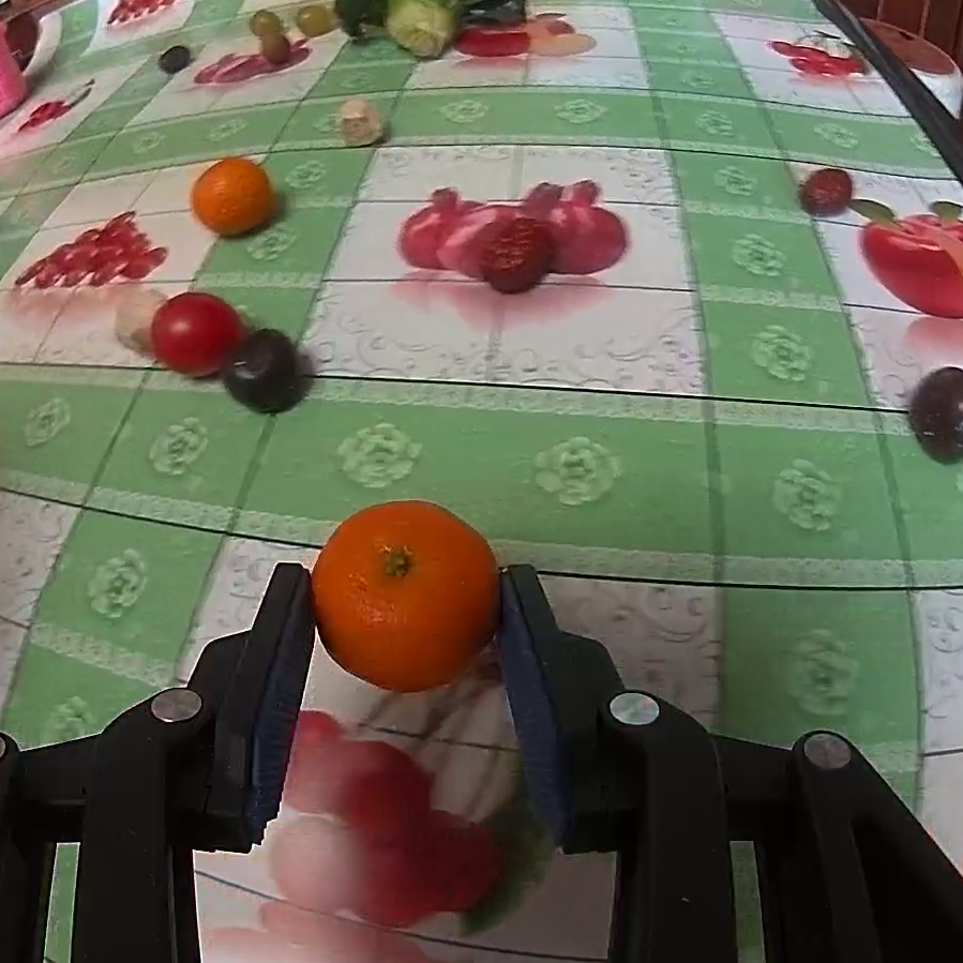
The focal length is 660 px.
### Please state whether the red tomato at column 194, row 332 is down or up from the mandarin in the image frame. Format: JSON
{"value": "up"}

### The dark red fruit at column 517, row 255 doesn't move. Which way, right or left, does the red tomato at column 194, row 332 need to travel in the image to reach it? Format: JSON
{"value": "right"}

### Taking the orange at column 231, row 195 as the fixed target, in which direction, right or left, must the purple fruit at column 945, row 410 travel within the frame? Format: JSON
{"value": "left"}

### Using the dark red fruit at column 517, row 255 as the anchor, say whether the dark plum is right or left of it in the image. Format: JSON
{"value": "left"}

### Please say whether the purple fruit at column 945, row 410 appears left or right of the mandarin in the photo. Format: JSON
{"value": "right"}

